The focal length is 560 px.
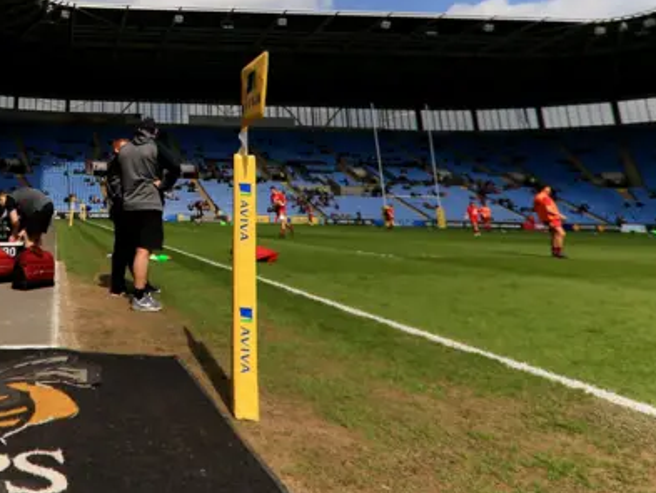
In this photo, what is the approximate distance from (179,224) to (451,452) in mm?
35079

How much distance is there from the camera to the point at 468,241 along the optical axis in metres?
22.5

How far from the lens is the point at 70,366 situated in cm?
340

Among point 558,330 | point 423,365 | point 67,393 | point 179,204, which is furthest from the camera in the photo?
point 179,204

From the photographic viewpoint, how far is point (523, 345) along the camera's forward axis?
458 cm

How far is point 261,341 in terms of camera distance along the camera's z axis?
4480 mm

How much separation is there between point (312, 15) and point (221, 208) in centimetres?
1721

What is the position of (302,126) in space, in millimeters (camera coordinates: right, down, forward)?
(-2763, -12855, 59029)

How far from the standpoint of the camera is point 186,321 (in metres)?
5.23

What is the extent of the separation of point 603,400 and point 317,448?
1.76 m

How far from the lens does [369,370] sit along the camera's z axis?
12.3 feet

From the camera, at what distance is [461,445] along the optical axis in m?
2.59

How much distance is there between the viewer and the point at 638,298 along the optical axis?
24.9ft

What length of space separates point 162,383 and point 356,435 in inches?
50.5

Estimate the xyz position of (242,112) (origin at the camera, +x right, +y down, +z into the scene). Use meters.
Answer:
(-0.46, -0.72, 2.96)

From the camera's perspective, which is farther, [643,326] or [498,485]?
[643,326]

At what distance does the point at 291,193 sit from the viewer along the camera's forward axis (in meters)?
48.9

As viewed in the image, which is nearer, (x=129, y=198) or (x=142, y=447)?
(x=142, y=447)

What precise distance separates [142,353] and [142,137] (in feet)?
9.18

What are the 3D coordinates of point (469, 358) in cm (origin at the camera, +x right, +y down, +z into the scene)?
(99, 79, 406)

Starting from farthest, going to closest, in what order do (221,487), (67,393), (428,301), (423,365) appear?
(428,301) > (423,365) > (67,393) > (221,487)

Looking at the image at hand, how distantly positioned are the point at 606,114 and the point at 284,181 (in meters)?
31.8

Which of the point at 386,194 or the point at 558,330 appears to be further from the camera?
the point at 386,194
